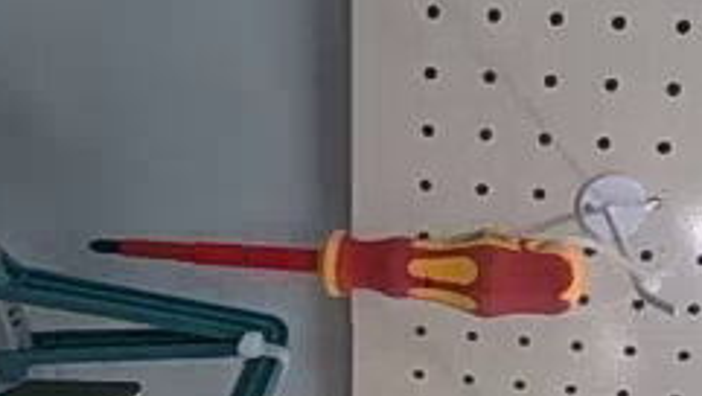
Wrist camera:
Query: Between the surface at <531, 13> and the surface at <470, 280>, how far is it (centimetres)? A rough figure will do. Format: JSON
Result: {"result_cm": 13}
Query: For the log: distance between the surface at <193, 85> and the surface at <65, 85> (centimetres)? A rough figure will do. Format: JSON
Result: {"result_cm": 8}
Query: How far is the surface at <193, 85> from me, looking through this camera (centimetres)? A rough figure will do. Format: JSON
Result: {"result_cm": 37}
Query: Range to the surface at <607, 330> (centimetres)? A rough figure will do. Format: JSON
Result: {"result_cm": 33}
